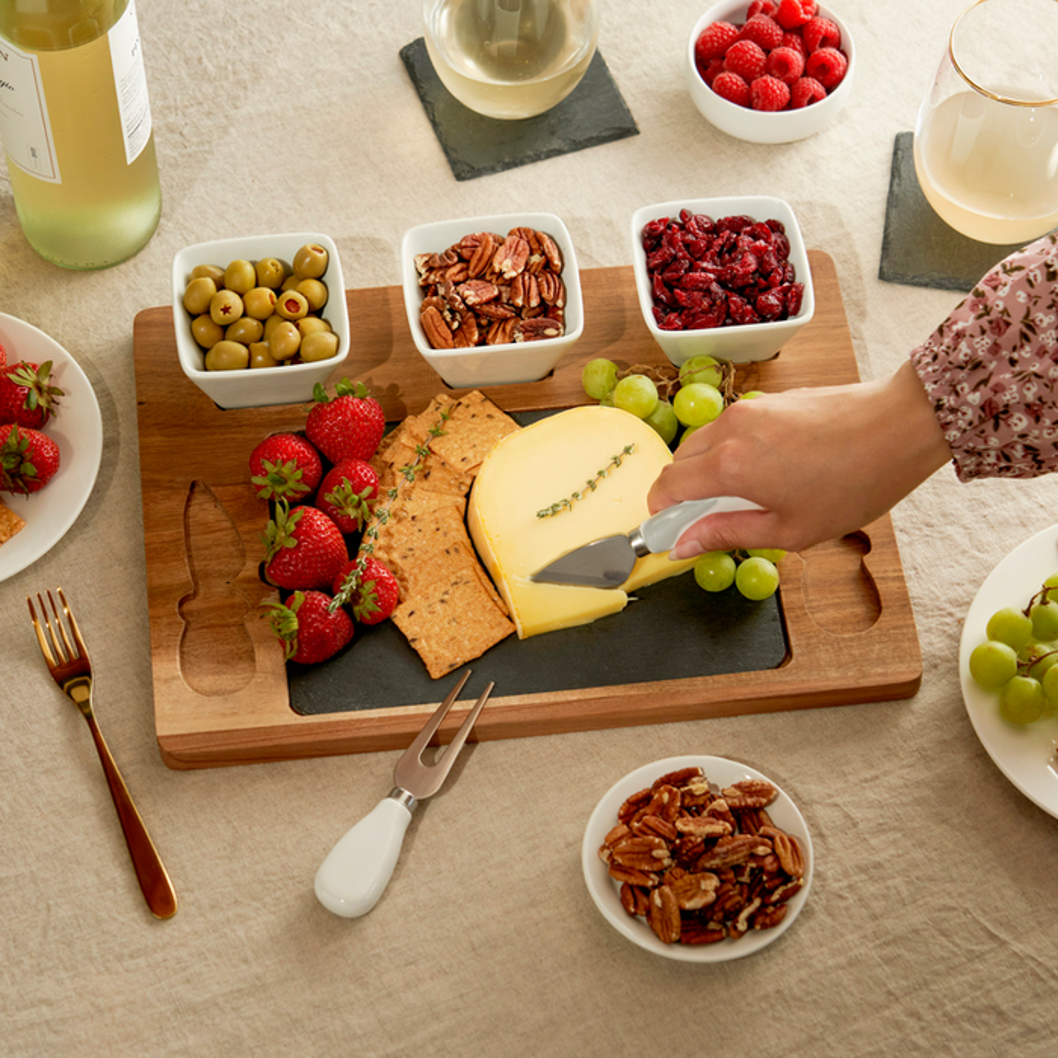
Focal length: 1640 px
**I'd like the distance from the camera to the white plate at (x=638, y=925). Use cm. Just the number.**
70.4

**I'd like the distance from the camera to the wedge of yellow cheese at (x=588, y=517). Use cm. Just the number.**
77.4

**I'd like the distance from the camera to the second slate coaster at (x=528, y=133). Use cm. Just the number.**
91.5

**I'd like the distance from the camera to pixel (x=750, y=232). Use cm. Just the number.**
80.8

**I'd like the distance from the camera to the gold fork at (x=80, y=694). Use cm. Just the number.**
76.3

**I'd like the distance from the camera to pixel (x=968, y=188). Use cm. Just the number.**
84.8

